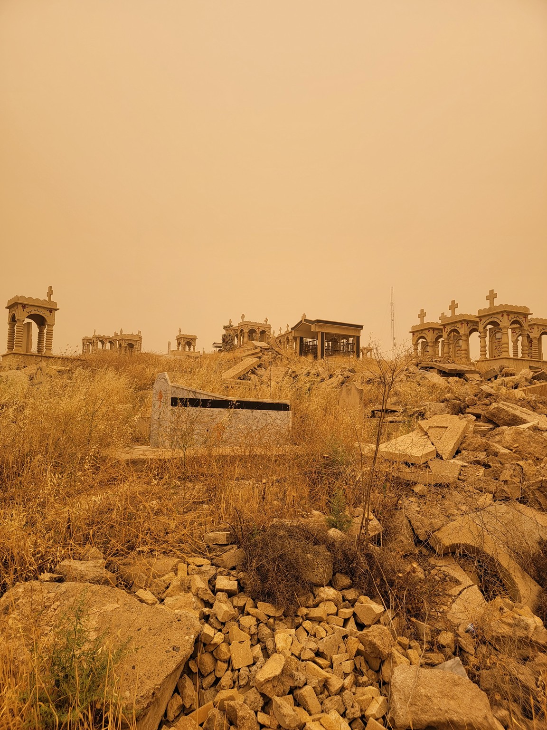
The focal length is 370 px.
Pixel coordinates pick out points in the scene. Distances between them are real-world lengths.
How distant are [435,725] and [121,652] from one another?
5.39ft

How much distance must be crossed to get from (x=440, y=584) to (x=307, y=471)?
1.85 metres

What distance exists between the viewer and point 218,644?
236 centimetres

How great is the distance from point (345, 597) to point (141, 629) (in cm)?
148

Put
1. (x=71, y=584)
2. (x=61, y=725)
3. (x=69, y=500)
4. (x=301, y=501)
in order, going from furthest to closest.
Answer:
(x=301, y=501) → (x=69, y=500) → (x=71, y=584) → (x=61, y=725)

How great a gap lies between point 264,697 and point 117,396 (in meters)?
5.86

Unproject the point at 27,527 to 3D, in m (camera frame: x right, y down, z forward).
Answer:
(-1.93, 1.27, 2.93)

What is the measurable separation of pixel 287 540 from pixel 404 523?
131 cm

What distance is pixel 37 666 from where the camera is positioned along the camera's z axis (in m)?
1.74

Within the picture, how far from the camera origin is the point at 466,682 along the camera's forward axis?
207 cm

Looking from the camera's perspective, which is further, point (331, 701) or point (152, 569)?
point (152, 569)

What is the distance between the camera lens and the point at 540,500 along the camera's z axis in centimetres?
401

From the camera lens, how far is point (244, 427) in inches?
232

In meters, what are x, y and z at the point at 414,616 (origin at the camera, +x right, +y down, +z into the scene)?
(1.06, 1.88, 2.80)

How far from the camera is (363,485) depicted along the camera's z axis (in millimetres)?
4125

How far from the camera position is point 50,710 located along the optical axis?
5.25 feet

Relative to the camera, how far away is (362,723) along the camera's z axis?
203 centimetres

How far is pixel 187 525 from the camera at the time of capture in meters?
3.36

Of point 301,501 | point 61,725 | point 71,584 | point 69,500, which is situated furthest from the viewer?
point 301,501

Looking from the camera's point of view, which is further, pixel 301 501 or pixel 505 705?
pixel 301 501

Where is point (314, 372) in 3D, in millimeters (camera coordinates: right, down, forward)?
(1392, 269, 12828)

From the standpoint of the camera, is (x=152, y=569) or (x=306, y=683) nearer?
(x=306, y=683)

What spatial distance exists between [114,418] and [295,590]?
3.88 m
